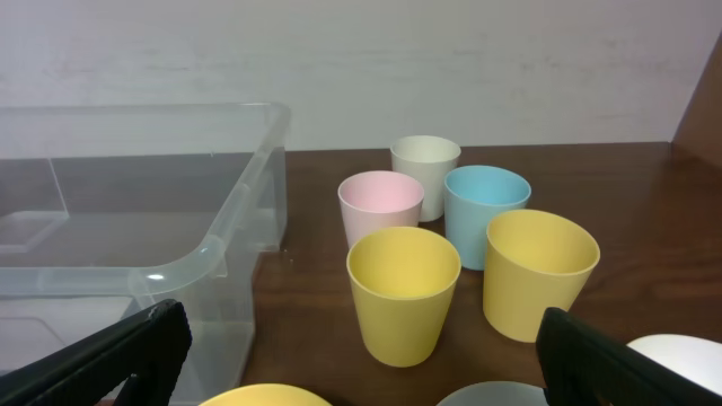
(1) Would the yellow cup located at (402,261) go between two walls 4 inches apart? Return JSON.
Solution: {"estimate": true}
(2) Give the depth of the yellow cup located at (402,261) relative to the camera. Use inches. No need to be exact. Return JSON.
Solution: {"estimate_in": 11}
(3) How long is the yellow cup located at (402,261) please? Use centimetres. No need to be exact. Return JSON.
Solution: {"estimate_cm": 10}
